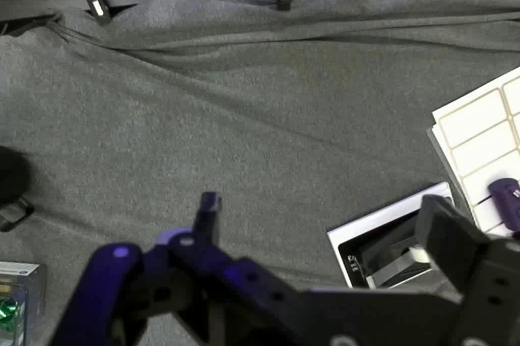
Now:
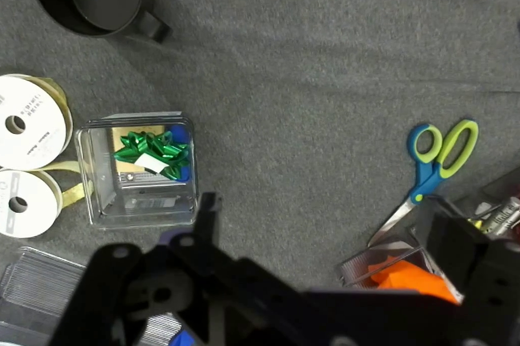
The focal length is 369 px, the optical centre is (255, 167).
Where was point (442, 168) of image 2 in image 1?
hidden
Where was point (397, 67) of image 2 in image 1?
[228, 251]
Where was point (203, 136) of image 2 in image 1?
[59, 284]
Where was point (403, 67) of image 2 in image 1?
[233, 251]
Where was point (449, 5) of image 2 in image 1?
[270, 212]
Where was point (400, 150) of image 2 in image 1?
hidden
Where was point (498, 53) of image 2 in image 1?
[311, 250]
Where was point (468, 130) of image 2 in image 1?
hidden
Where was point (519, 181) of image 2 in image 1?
out of view
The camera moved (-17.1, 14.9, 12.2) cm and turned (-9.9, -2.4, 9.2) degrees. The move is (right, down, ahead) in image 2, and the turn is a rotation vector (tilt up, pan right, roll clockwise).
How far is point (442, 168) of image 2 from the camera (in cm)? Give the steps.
In image 1: hidden, so can't triangulate
Depth ≈ 48.0 cm
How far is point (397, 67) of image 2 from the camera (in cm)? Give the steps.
In image 1: (228, 251)
Lens distortion: small
Corrected for the turn = (228, 251) rotated by (9.9, 2.4, -9.2) degrees = (252, 188)
Disparity in x = 252 - 397 = -145 px
Pixels from centre = 252 - 255 = -3 px
Depth = (focal length · move right - pixels from centre · move ahead) / disparity = (369 · (-17.1) - (-3) · 12.2) / (-145) = (-6309.9 - (-36.6)) / (-145) = -6273.3 / (-145) = 43.3 cm
